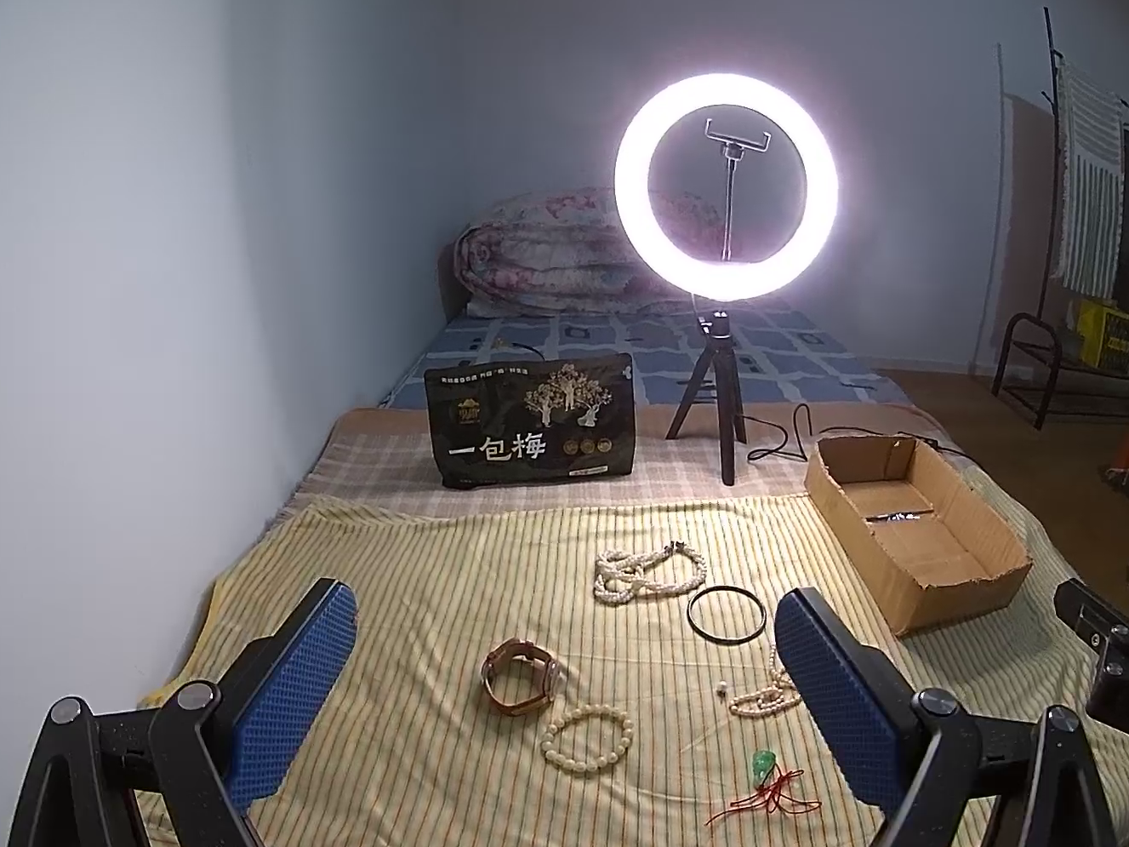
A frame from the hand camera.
**Question:** What would a ruler say the black bag is, lengthwise, in mm? Just the number.
**Answer:** 236

**Question:** 76mm of clearance, enough for the black bag? Yes or no?
**Answer:** no

**Question:** Compute the depth of the brown watch in camera coordinates. Use mm. Just the number.
**Answer:** 388

**Question:** The striped cloth located at (419, 819) vs the black bag, which is nearer the lens?
**Answer:** striped cloth

